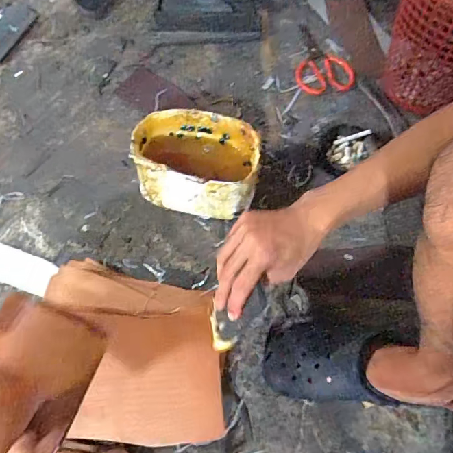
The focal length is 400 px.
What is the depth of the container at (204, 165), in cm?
66.1
